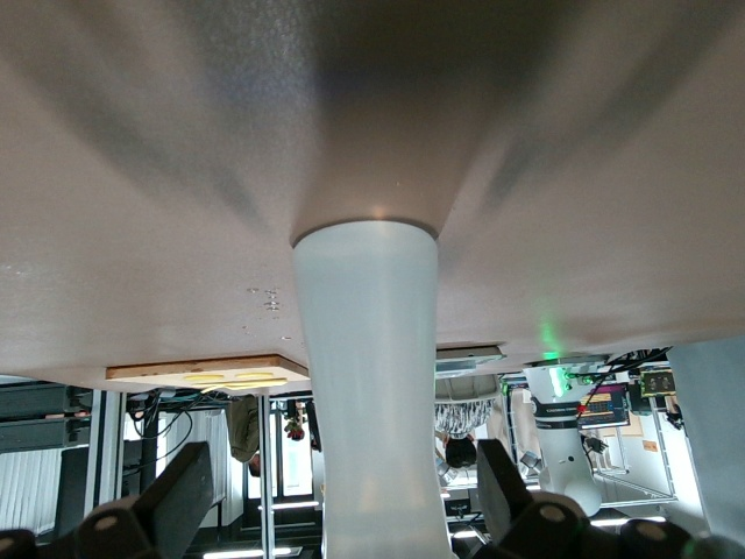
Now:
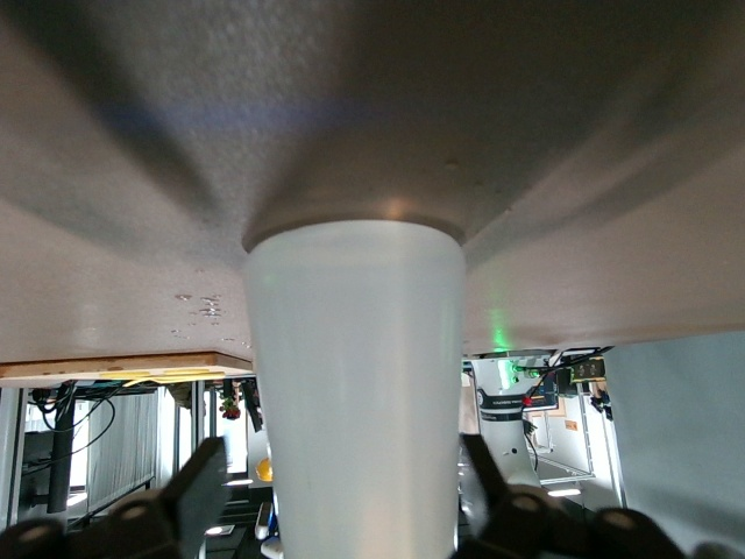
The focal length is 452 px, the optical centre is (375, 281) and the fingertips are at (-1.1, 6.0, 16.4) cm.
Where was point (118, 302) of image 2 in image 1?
[201, 297]
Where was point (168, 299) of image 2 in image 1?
[241, 293]
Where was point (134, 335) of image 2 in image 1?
[214, 333]
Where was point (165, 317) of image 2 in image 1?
[238, 311]
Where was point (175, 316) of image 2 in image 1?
[245, 310]
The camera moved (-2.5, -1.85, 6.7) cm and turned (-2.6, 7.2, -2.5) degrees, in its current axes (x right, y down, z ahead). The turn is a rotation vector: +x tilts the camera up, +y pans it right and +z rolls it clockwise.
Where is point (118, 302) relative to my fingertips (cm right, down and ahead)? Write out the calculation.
In image 1: (201, 297)
Lens distortion: small
Corrected for the turn = (201, 297) rotated by (2.6, -7.2, 2.5) degrees = (132, 267)
Shift in y = 267 − 302 = -35 px
Pixels from centre = 267 − 281 = -14 px
Depth = (focal length × move down − pixels from centre × move ahead) / shift = (452 × (-1.85) − (-14) × 6.7) / (-35) = (-836.2 − (-93.8)) / (-35) = -742.4 / (-35) = 21.2 cm
Right of the camera = (x − centre x) × depth / focal length = (118 − 375) × 21.2 / 452 = -12.1 cm
Down from the camera = (y − centre y) × depth / focal length = (302 − 281) × 21.2 / 452 = 1.0 cm
Offset = (right, down, depth) − fingertips = (-12.1, 1.0, 21.2) − (-1.1, 6.0, 16.4) = (-11.0, -5.0, 4.8) cm
Between the fingers? no
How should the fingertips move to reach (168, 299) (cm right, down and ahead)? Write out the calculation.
In image 1: (241, 293)
Lens distortion: small
Corrected for the turn = (241, 293) rotated by (2.6, -7.2, 2.5) degrees = (176, 265)
Shift in y = 265 − 299 = -34 px
Pixels from centre = 265 − 281 = -16 px
Depth = (focal length × move down − pixels from centre × move ahead) / shift = (452 × (-1.85) − (-16) × 6.7) / (-34) = (-836.2 − (-107.2)) / (-34) = -729 / (-34) = 21.4 cm
Right of the camera = (x − centre x) × depth / focal length = (168 − 375) × 21.4 / 452 = -9.8 cm
Down from the camera = (y − centre y) × depth / focal length = (299 − 281) × 21.4 / 452 = 0.9 cm
Offset = (right, down, depth) − fingertips = (-9.8, 0.9, 21.4) − (-1.1, 6.0, 16.4) = (-8.7, -5.1, 5.0) cm
Between the fingers? no
